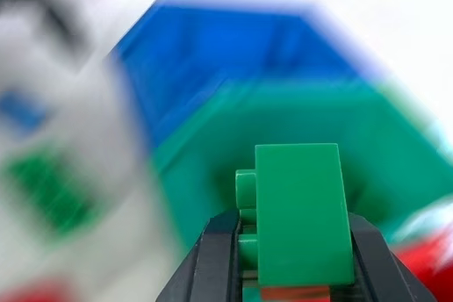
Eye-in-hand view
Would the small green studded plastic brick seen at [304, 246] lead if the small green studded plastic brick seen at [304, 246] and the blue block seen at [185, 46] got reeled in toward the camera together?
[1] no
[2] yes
2
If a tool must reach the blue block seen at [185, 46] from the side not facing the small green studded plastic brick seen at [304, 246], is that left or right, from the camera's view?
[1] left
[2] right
1
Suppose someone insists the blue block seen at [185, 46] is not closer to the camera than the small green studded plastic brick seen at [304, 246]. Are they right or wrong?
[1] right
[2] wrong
1
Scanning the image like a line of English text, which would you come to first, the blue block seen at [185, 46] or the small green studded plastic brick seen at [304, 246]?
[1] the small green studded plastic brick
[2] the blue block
2
